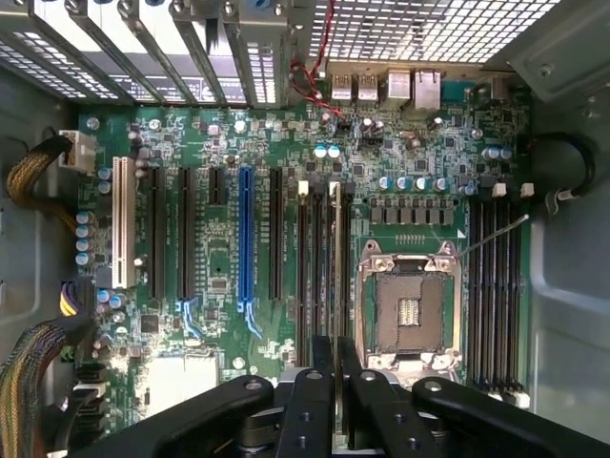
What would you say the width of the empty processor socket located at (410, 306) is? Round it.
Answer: roughly 2 inches
